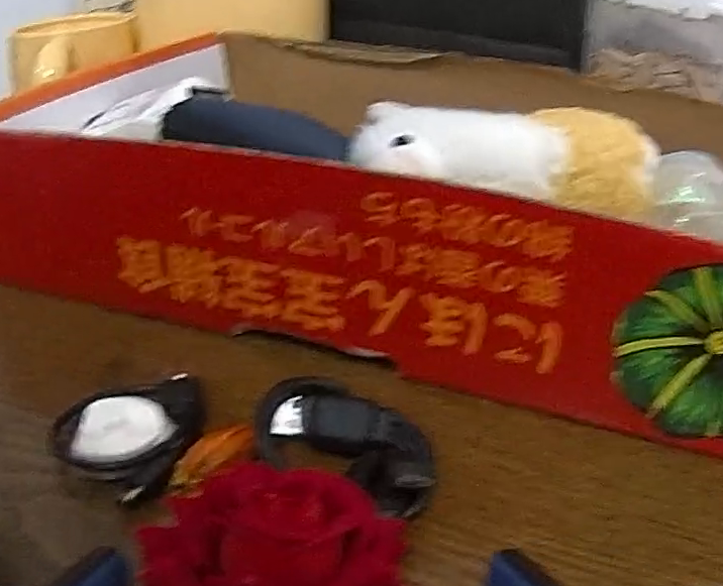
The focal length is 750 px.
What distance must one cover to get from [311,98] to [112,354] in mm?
256

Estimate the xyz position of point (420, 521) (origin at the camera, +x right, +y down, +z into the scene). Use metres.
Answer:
(0.016, 0.060, 0.190)

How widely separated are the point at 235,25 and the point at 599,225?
362 millimetres

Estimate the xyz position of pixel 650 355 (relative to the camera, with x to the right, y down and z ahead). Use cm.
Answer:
(8.5, 1.7, 21.0)

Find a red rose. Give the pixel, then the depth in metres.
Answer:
(280, 585), 0.135 metres

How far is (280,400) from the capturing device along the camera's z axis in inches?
8.22

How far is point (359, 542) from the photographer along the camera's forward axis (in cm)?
14.6

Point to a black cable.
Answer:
[350, 439]

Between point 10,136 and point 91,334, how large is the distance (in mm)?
82

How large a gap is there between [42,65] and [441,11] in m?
0.30

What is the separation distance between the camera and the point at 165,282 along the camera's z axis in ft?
0.86

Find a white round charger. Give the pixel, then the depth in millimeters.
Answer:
(123,429), 203 millimeters

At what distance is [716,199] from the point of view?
27.8 centimetres

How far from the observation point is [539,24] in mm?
528

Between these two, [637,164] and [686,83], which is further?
[686,83]

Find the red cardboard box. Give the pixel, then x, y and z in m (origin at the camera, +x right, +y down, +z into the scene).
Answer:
(411, 303), at (0.015, 0.003, 0.231)

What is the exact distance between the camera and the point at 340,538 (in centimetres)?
14.3

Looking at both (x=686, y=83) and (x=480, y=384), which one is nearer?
(x=480, y=384)

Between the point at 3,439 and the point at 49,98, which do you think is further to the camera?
the point at 49,98

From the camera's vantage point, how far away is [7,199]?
0.27 meters

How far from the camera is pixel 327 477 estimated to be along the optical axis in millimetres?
154
